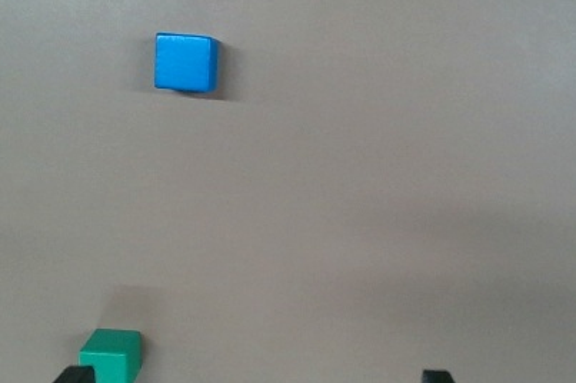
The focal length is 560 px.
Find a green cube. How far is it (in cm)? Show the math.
Location: (110, 359)
Opposite edges: (79, 362), (142, 362)
Size in the image = 142 - 79 = 63 px
Actual size ≈ 6.6 cm
Distance = focal length * actual size / size in the image = 560 * 6.6 / 63 = 58.7 cm
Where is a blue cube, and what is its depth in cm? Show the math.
Location: (185, 62)
Opposite edges: (156, 61), (216, 64)
Size in the image = sqrt((216 - 156)^2 + (64 - 61)^2) = 60 px
Actual size ≈ 5.4 cm
Distance = focal length * actual size / size in the image = 560 * 5.4 / 60 = 50.4 cm
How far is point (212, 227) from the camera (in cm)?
58.2
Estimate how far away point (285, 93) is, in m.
0.55
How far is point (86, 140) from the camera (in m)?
0.56
